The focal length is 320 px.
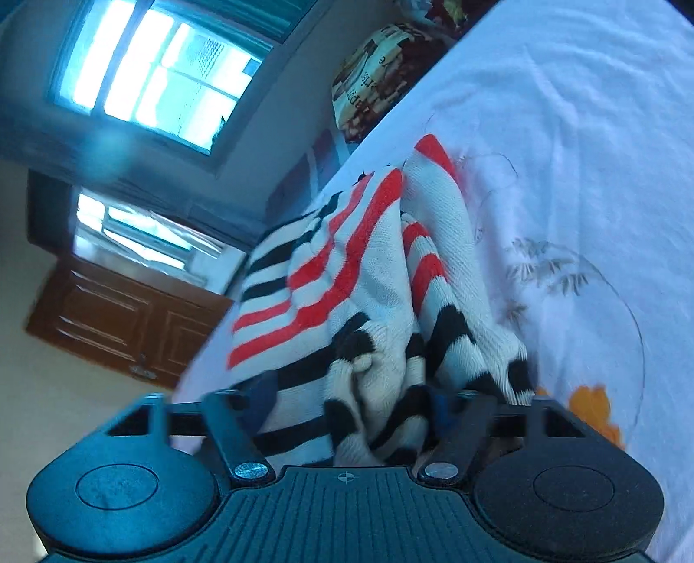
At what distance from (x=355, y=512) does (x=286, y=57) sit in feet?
5.862

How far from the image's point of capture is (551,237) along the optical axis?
12.5cm

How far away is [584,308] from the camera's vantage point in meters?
0.102

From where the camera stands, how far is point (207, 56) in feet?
4.263

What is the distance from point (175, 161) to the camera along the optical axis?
63.09 inches

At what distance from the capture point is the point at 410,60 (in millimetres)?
803

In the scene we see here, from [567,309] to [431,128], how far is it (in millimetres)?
194

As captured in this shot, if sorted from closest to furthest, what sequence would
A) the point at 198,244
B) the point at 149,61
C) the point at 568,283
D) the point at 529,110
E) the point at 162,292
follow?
the point at 568,283 < the point at 529,110 < the point at 149,61 < the point at 162,292 < the point at 198,244

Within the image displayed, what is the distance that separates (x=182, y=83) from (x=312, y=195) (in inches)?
45.84

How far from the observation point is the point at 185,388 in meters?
0.717

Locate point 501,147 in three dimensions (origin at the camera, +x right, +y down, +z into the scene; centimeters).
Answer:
(9.6, -9.4, 16.7)

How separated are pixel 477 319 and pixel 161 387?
2366mm

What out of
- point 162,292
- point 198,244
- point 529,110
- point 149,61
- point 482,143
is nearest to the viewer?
point 529,110

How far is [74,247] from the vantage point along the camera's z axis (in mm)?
1900

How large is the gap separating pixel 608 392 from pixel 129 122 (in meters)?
2.178

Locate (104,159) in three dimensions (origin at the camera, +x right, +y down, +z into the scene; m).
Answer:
(-1.421, -0.824, 1.364)

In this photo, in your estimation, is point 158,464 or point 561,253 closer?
point 158,464

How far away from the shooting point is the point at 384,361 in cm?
11.7

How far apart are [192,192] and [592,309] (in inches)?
79.72

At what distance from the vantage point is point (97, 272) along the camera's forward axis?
6.422 feet

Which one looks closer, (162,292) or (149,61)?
(149,61)

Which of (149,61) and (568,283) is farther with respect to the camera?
(149,61)

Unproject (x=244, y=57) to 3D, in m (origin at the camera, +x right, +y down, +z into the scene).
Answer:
(-0.560, -1.336, 1.344)
